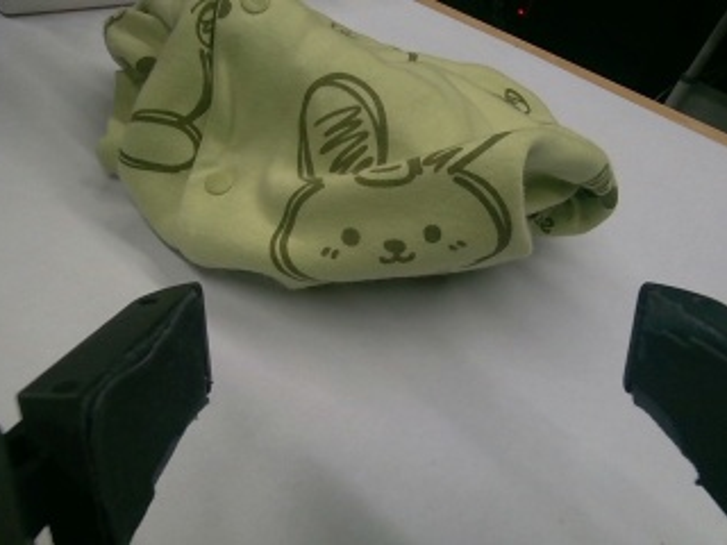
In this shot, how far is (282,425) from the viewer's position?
0.14 metres

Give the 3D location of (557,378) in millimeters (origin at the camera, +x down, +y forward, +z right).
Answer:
(37, 171, 68)

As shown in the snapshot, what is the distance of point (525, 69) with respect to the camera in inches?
15.53

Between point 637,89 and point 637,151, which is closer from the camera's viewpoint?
point 637,151

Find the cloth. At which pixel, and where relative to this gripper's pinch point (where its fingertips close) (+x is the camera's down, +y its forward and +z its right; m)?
(351,146), offset (-0.048, 0.043, -0.016)

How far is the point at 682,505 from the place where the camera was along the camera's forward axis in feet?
0.48

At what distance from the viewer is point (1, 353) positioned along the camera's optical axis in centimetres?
14.1

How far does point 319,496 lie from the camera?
128 mm

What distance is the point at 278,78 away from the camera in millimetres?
158

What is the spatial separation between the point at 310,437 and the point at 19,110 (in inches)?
8.07

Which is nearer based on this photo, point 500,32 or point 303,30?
point 303,30

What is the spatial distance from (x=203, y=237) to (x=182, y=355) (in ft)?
0.27

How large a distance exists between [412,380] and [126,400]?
0.345 ft

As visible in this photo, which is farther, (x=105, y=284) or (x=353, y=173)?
(x=105, y=284)

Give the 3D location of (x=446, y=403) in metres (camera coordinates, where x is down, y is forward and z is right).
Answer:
(0.042, 0.156, 0.026)

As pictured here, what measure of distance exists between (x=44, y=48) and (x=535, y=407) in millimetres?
305

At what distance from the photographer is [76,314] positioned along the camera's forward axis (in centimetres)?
15.4

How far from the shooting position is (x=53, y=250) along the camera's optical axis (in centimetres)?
17.1
